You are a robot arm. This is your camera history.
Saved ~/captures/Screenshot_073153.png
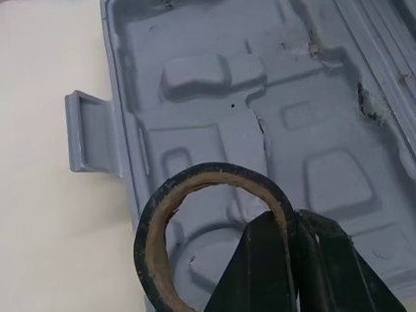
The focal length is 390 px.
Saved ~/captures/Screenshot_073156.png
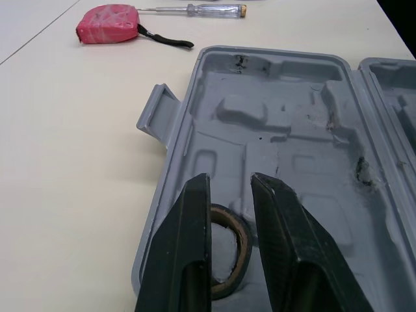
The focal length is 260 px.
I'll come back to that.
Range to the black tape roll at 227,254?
11.6 centimetres.
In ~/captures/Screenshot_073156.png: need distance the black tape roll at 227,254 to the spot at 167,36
23.8 centimetres.
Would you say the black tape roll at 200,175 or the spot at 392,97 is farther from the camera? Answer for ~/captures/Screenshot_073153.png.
The spot at 392,97.
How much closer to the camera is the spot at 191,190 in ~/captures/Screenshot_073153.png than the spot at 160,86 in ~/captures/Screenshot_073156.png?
6.6 centimetres.
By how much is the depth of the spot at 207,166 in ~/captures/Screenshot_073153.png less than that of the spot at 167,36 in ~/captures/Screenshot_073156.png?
18.1 centimetres.
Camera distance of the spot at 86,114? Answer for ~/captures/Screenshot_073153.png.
17.8 centimetres.
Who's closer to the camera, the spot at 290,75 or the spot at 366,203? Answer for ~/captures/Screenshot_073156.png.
The spot at 366,203.
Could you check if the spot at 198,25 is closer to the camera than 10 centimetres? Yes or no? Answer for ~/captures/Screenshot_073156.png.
No.
